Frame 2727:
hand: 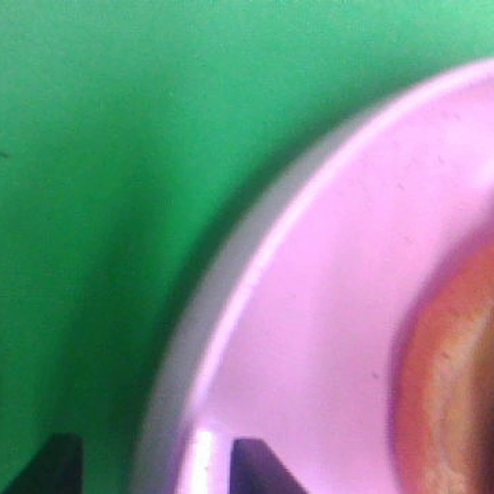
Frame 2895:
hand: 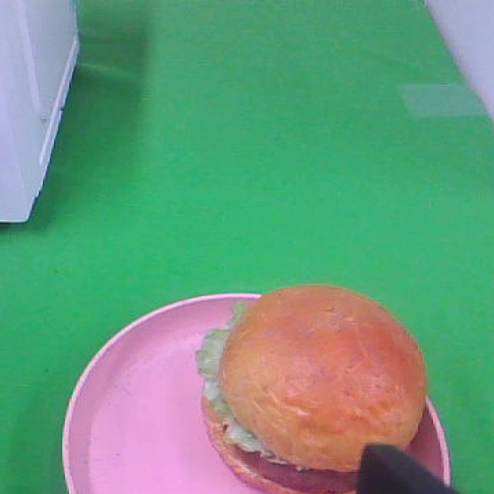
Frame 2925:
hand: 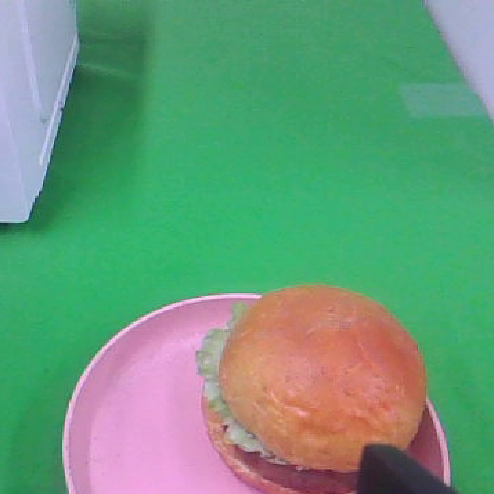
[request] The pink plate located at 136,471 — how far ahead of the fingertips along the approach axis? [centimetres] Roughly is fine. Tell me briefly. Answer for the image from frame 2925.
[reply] 23 centimeters.
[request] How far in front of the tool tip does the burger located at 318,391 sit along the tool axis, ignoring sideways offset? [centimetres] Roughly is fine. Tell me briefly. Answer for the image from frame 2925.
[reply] 18 centimeters forward.
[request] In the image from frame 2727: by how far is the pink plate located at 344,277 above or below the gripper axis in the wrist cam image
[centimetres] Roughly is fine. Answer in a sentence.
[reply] Nudge it 3 centimeters up.
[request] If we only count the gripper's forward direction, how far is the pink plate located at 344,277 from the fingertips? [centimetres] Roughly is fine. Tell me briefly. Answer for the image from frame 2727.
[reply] Close to 3 centimeters.
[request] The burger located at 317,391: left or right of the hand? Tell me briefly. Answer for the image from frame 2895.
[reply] The burger located at 317,391? right.
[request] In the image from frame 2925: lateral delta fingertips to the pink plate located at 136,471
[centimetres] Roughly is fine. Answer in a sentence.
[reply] It's 1 centimeter to the left.
